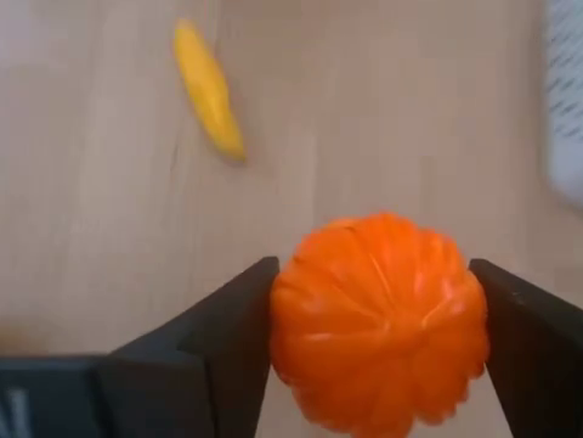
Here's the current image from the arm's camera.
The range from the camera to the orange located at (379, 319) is 8.1 cm.
